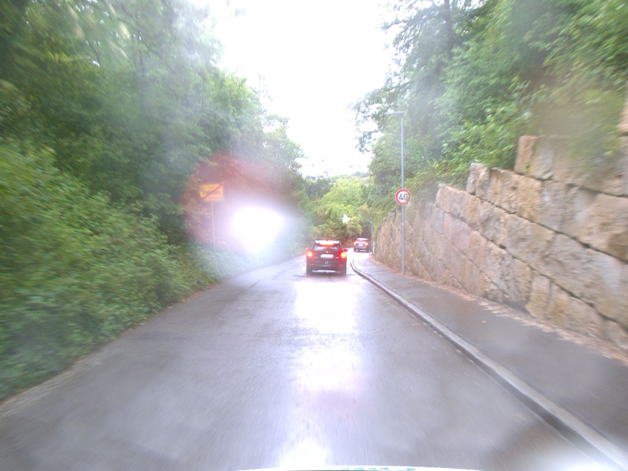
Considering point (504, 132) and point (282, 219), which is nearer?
point (504, 132)

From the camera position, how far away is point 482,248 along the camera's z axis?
14.1m

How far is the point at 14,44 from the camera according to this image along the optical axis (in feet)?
17.6

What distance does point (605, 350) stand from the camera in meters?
7.07

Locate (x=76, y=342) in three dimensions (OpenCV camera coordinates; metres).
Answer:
(-2.87, 1.23, 7.77)

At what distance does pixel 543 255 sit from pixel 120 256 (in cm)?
694

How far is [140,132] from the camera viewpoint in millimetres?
18331

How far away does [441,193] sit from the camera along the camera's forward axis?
19.5 m

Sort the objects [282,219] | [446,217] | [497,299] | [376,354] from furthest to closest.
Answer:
[282,219] → [446,217] → [497,299] → [376,354]

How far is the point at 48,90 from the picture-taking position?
751 inches

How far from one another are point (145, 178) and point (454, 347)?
1198 cm

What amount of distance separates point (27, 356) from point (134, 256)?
16.0 ft

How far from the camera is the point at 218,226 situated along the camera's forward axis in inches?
1148

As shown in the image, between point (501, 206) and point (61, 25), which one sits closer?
point (61, 25)

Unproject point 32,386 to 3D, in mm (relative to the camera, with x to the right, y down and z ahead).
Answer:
(-2837, 1451, 6489)

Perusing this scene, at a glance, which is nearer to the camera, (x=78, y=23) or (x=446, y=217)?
(x=78, y=23)

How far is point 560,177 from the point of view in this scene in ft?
31.9

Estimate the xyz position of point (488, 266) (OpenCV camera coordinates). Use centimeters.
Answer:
(375, 64, 1353)

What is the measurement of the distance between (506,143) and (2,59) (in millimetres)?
11320

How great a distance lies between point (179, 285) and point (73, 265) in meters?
4.50

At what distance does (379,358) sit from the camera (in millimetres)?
7798

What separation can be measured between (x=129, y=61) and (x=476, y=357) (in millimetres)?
5132

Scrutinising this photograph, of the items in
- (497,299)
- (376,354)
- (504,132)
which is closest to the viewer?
(376,354)
